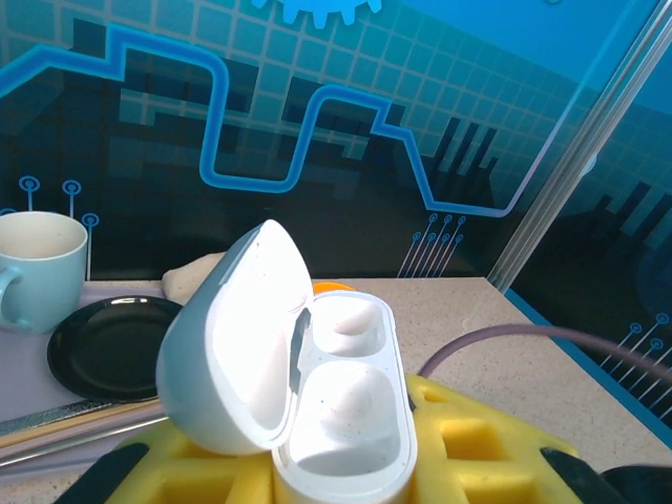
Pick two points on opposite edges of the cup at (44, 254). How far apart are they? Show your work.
Real size ≈ 12.0 cm
Endpoints: (44, 212), (44, 332)
Size in pixels = 332 − 212 = 120 px
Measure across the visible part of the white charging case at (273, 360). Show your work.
Real size ≈ 4.1 cm
Endpoints: (191, 299), (414, 465)
Size in pixels = √((414 − 191)² + (465 − 299)²) = 278 px
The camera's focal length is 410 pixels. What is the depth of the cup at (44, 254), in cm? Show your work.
Depth = focal length × real size / size in pixels = 410 × 12.0 / 120 = 41.0 cm
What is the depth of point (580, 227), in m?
0.774
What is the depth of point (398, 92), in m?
0.547
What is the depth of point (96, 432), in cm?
34.7
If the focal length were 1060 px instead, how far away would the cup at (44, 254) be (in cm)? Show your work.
Depth = focal length × real size / size in pixels = 1060 × 12.0 / 120 = 106.0 cm
